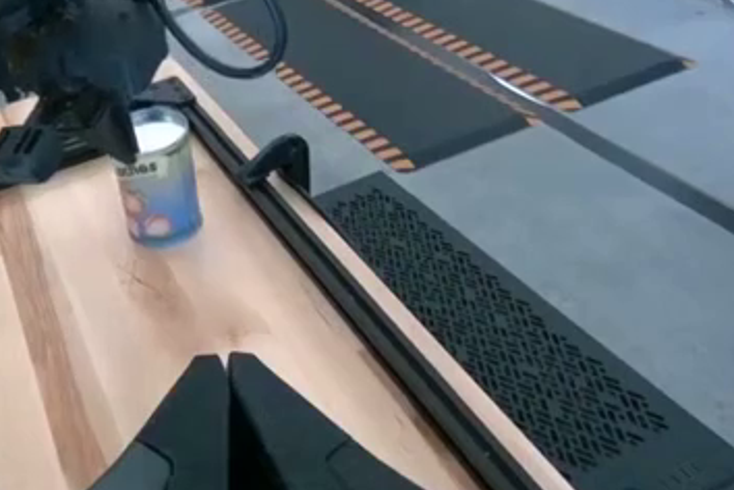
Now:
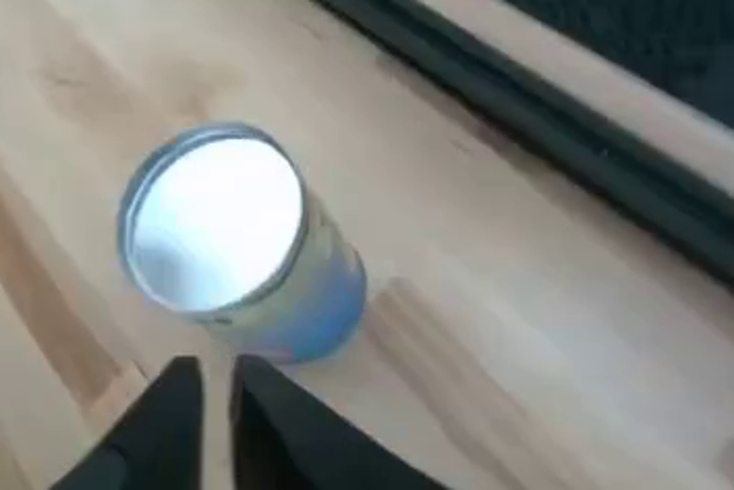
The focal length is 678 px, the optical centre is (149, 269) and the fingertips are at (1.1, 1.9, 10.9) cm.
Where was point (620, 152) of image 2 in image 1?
[497, 457]
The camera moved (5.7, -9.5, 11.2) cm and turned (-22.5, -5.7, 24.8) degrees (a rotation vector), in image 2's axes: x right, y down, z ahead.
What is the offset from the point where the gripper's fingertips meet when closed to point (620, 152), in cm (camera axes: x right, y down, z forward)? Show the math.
In image 1: (497, 457)
Lens distortion: small
Corrected for the turn = (497, 457) rotated by (22.5, 5.7, -24.8) degrees = (583, 6)
Shift in y = 6 - 152 = -146 px
Pixels from centre = 6 - 269 = -263 px
Depth = (focal length × move down - pixels from centre × move ahead) / shift = (678 × (-9.5) - (-263) × 11.2) / (-146) = (-6441 - (-2945.6)) / (-146) = -3495.4 / (-146) = 23.9 cm
Right of the camera ≈ 16.9 cm
Down from the camera ≈ -4.2 cm
From the fingertips = (right, down, depth) - fingertips = (16.9, -4.2, 23.9) - (1.1, 1.9, 10.9) = (15.8, -6.1, 13.0) cm
Is that point where the fingertips would close? no
